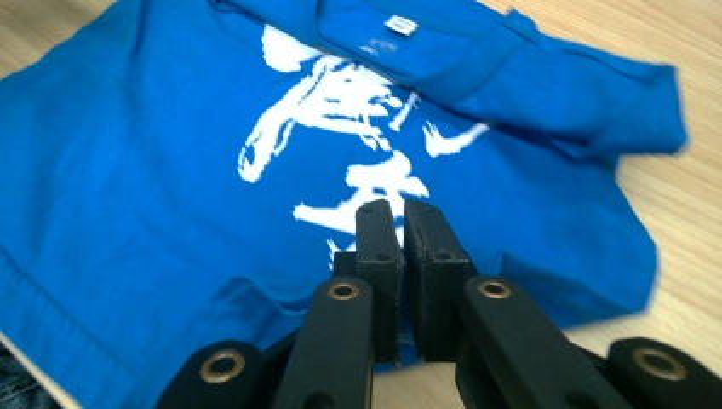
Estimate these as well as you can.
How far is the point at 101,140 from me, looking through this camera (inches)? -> ~7.2 inches
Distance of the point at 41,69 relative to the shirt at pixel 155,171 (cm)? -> ~10.1 centimeters
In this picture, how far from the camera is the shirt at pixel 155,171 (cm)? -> ~17.5 centimeters
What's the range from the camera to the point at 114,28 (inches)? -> ~8.5 inches
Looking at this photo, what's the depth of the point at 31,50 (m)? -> ~0.209 meters
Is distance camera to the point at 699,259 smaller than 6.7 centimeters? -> no
